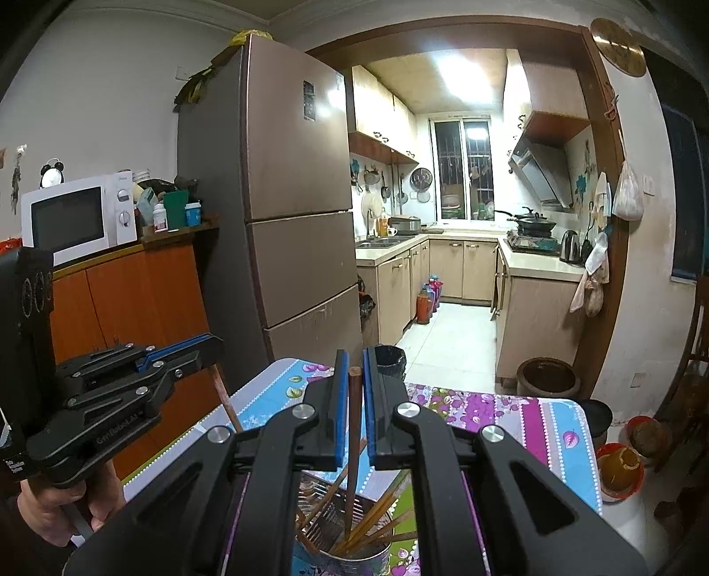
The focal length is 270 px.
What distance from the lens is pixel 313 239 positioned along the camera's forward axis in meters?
0.989

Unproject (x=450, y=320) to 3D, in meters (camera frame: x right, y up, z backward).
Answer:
(0.944, -0.269, -2.600)

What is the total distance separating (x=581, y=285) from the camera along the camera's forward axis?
100.8 centimetres

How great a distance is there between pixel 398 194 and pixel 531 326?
2.445m

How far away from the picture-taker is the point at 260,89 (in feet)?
2.149

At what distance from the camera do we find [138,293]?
2.143 feet

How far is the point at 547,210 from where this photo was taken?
1903mm

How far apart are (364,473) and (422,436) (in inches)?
15.36

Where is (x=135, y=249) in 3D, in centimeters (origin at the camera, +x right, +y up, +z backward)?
(-68.0, 13.4, -62.7)

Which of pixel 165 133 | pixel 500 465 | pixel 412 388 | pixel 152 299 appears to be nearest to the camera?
pixel 500 465

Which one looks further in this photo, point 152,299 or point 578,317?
point 578,317

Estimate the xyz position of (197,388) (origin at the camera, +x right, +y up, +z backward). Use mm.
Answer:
(-606, -366, -868)

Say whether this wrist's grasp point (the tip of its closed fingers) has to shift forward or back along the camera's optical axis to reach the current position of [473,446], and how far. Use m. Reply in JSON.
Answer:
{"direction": "back", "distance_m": 0.063}

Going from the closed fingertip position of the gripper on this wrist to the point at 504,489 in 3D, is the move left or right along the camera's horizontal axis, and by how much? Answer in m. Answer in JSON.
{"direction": "right", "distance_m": 0.034}

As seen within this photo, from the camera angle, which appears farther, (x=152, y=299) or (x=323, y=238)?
(x=323, y=238)

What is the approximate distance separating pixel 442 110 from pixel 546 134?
6.012ft

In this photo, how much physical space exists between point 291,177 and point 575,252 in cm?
166.1

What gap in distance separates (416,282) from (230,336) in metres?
1.863

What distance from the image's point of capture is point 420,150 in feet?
9.776

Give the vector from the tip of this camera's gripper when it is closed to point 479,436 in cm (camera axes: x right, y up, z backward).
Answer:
(3.5, -0.5, 6.4)

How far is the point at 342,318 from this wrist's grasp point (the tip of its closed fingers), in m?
1.086

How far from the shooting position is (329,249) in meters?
1.083

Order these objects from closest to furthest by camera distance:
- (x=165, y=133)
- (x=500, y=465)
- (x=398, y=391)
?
1. (x=500, y=465)
2. (x=398, y=391)
3. (x=165, y=133)

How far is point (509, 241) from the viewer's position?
1962 millimetres

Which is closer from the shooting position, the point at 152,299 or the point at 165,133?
the point at 152,299

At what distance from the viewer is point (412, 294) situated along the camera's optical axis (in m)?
2.422

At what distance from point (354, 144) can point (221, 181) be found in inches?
59.86
